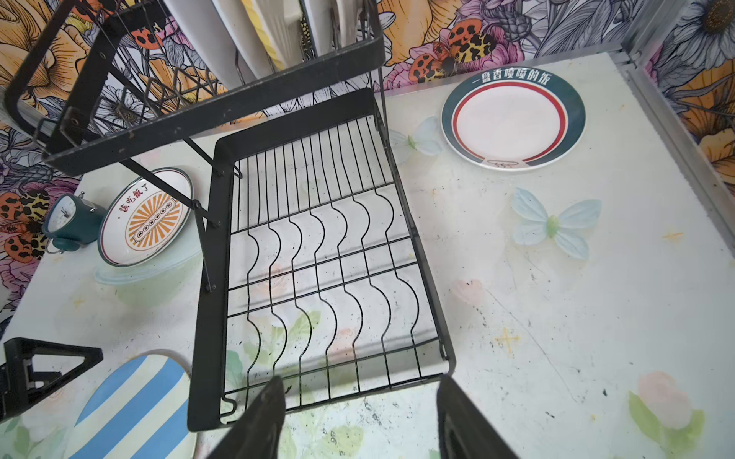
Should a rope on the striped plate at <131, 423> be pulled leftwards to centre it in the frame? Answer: No
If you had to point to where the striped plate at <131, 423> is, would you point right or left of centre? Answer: Left
